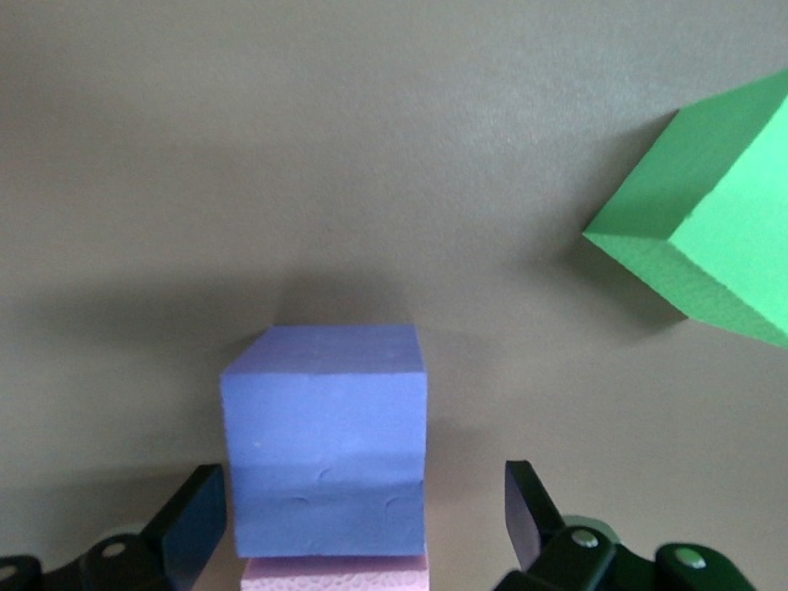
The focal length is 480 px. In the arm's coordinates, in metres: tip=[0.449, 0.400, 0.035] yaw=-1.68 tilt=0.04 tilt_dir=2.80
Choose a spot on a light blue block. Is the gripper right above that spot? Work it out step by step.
Light blue block: at (324, 400)
Where the gripper would land: (365, 470)
Offset right in the picture ≈ -0.009 m
Offset up in the picture ≈ 0.036 m
Picture right, in the arm's axes = (cos(yaw), sin(yaw)) = (cos(-1.68), sin(-1.68)) = (-0.109, -0.994)
Picture up, in the arm's axes = (-sin(yaw), cos(yaw)) = (0.994, -0.109)
Move = offset right * picture right + offset up * picture up = -0.009 * (-0.109, -0.994) + 0.036 * (0.994, -0.109) = (0.037, 0.005) m
Goal = tip + move = (0.449, 0.400) + (0.037, 0.005) = (0.486, 0.405) m
Distance to move = sqrt(0.037^2 + 0.005^2) = 0.037 m
Lined up (within 0.02 m)? 0.037 >= 0.02, so no
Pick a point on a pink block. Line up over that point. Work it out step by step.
Pink block: at (304, 573)
Where the gripper would land: (365, 470)
Offset right in the picture ≈ -0.018 m
Offset up in the picture ≈ -0.020 m
Picture right, in the arm's axes = (cos(yaw), sin(yaw)) = (cos(-1.68), sin(-1.68)) = (-0.109, -0.994)
Picture up, in the arm's axes = (-sin(yaw), cos(yaw)) = (0.994, -0.109)
Move = offset right * picture right + offset up * picture up = -0.018 * (-0.109, -0.994) + (-0.020) * (0.994, -0.109) = (-0.018, 0.020) m
Goal = tip + move = (0.449, 0.400) + (-0.018, 0.020) = (0.431, 0.420) m
Distance to move = sqrt((-0.018)^2 + 0.020^2) = 0.027 m
Already lined up (within 0.02 m)? 0.027 >= 0.02, so no
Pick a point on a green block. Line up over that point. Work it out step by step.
Green block: at (696, 222)
Where the gripper would land: (365, 470)
Offset right in the picture ≈ 0.096 m
Offset up in the picture ≈ 0.083 m
Picture right, in the arm's axes = (cos(yaw), sin(yaw)) = (cos(-1.68), sin(-1.68)) = (-0.109, -0.994)
Picture up, in the arm's axes = (-sin(yaw), cos(yaw)) = (0.994, -0.109)
Move = offset right * picture right + offset up * picture up = 0.096 * (-0.109, -0.994) + 0.083 * (0.994, -0.109) = (0.072, -0.104) m
Goal = tip + move = (0.449, 0.400) + (0.072, -0.104) = (0.521, 0.296) m
Distance to move = sqrt(0.072^2 + (-0.104)^2) = 0.126 m
Already lined up (within 0.02 m)? 0.126 >= 0.02, so no
